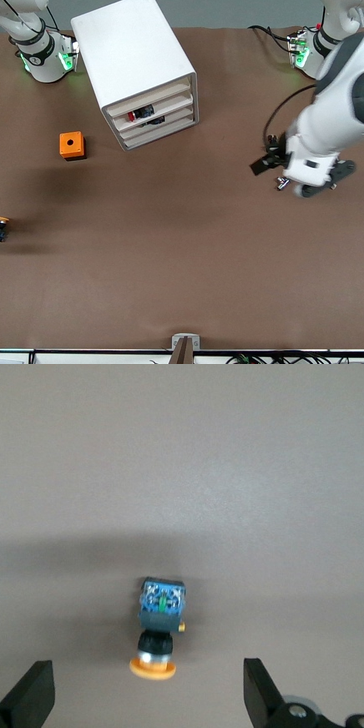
| forward end effector travel left to the button at (159, 625) (inches) | 3.6 |
